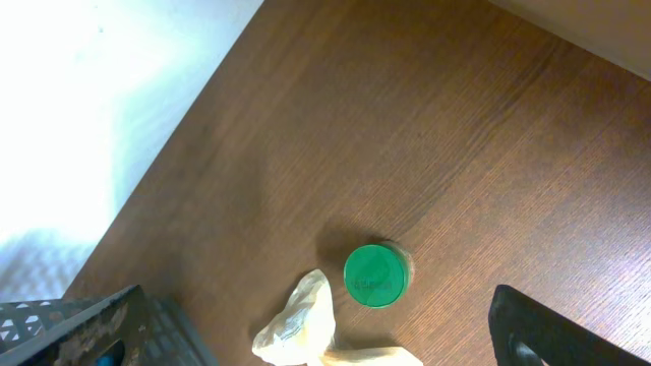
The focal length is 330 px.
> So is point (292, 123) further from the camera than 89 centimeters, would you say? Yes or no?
no
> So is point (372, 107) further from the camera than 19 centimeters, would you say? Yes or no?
yes
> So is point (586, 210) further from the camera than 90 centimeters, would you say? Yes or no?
no
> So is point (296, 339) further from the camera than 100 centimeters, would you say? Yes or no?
no
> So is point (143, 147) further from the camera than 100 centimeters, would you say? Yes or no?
no
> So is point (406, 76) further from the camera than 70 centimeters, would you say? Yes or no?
no
